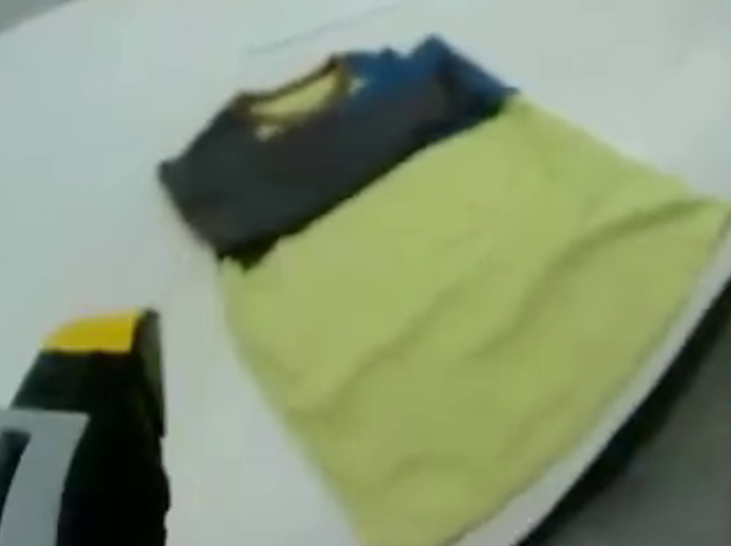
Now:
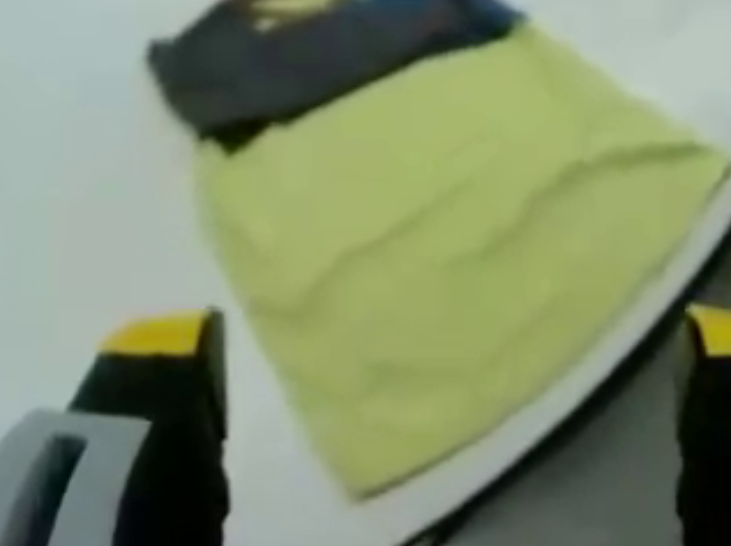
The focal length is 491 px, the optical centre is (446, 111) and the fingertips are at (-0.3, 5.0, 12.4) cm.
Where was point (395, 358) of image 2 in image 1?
[419, 448]
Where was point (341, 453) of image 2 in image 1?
[377, 535]
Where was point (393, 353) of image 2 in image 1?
[417, 444]
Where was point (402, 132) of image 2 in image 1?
[405, 231]
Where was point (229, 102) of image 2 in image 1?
[239, 217]
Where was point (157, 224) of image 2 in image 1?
[189, 344]
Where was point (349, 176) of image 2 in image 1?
[359, 281]
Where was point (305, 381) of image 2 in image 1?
[340, 476]
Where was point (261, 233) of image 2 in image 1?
[286, 347]
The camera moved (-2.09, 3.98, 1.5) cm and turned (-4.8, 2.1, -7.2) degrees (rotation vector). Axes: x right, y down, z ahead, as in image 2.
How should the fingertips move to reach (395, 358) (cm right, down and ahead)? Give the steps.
Match in image 1: (419, 448)
Lens distortion: too large to triangulate
Estimated depth ≈ 22.7 cm
Right of the camera ≈ -2.6 cm
Down from the camera ≈ 12.6 cm
From the fingertips = (right, down, depth) - fingertips = (-2.6, 12.6, 22.7) - (-0.3, 5.0, 12.4) = (-2.3, 7.6, 10.3) cm
Between the fingers? no
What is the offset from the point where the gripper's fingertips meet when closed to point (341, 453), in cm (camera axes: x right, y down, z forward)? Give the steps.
Match in image 1: (377, 535)
Lens distortion: too large to triangulate
Estimated depth ≈ 18.4 cm
Right of the camera ≈ -4.9 cm
Down from the camera ≈ 15.9 cm
From the fingertips = (right, down, depth) - fingertips = (-4.9, 15.9, 18.4) - (-0.3, 5.0, 12.4) = (-4.6, 10.9, 6.0) cm
Between the fingers? no
